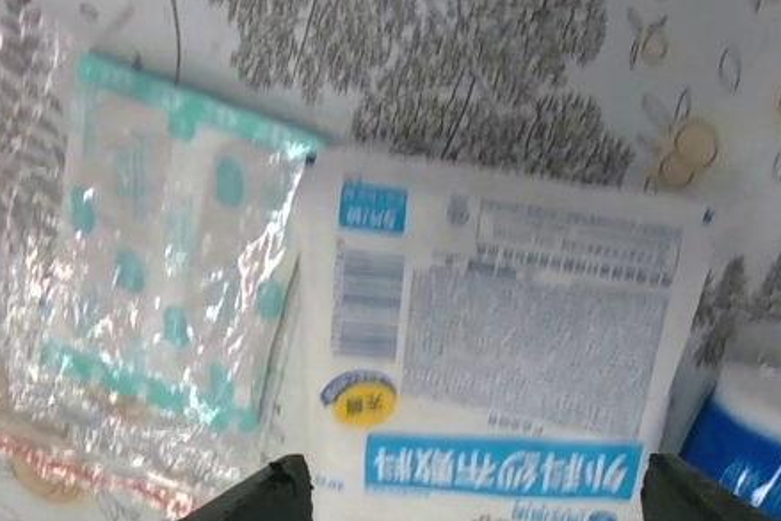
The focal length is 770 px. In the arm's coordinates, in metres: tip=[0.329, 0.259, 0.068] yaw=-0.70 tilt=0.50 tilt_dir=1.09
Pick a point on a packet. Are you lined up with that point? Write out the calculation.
Packet: pixel (502, 287)
Going straight down, the gripper lands at: (501, 377)
Gap right in the image ≈ 0.000 m
Gap up in the image ≈ 0.023 m
Image right, in the arm's axes = (cos(yaw), sin(yaw)) = (cos(-0.70), sin(-0.70)) = (0.765, -0.644)
Image up, in the arm's axes = (-sin(yaw), cos(yaw)) = (0.644, 0.765)
Move = gap right × image right + gap up × image up = 0.000 × (0.765, -0.644) + 0.023 × (0.644, 0.765) = (0.015, 0.018) m
Goal = tip + move = (0.329, 0.259) + (0.015, 0.018) = (0.344, 0.277) m
Distance to move = √(0.015² + 0.018²) = 0.023 m
Lined up (within 0.02 m)? 0.023 ≥ 0.02, so no
